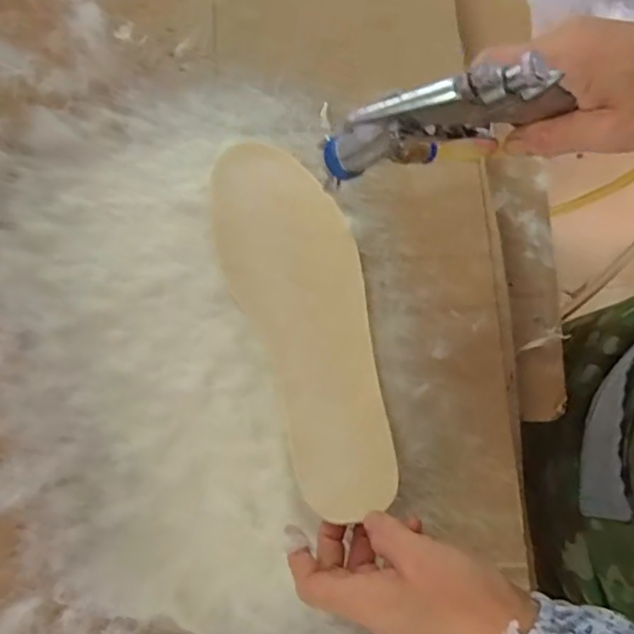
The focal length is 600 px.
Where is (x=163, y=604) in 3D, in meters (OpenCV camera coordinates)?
(-0.098, 0.184, 0.376)

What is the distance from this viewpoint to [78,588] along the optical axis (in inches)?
14.69

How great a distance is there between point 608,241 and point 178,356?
1.010 metres

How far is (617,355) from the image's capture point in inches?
18.23

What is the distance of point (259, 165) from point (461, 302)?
17.5 cm

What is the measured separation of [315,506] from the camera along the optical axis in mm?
371

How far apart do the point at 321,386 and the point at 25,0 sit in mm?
374

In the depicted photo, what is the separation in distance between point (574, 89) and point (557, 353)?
0.716 ft

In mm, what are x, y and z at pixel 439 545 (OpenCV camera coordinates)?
(64, 119, 310)

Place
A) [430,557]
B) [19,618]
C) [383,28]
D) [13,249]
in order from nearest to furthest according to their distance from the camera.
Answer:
[430,557] < [19,618] < [13,249] < [383,28]

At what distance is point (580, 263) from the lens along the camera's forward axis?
1.197 metres

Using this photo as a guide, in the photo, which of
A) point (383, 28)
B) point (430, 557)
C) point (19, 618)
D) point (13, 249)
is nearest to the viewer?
point (430, 557)

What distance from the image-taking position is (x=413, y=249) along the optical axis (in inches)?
17.07

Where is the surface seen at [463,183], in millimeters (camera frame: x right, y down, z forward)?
(108, -98, 446)

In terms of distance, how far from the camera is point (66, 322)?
41.5 centimetres

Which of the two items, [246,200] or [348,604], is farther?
[246,200]

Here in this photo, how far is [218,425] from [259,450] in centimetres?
3.2

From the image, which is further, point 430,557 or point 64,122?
point 64,122

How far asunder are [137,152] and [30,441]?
222 mm

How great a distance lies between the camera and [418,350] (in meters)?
0.416

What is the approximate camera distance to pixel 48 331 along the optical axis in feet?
1.352

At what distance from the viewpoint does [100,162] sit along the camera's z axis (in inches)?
17.60

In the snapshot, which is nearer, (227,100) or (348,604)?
(348,604)
